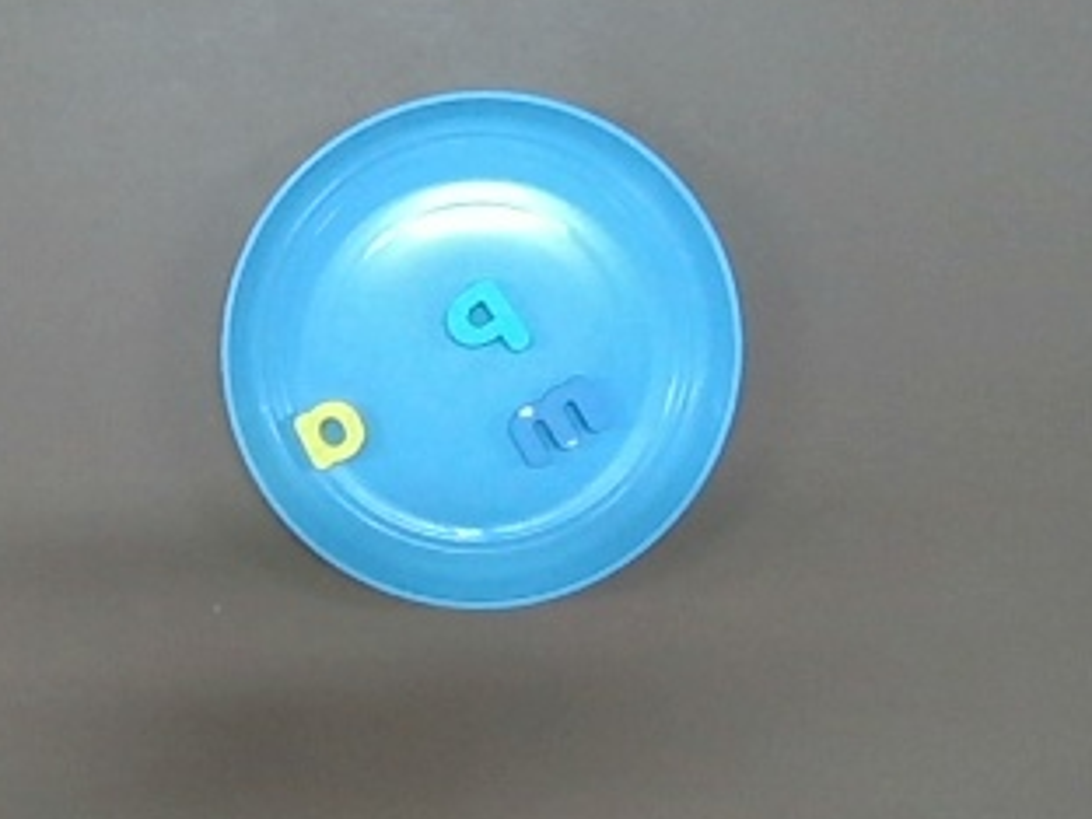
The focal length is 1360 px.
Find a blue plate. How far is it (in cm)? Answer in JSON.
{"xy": [477, 348], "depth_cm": 53.5}
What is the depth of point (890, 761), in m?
0.567
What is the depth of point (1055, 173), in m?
0.527
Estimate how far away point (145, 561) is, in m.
0.556
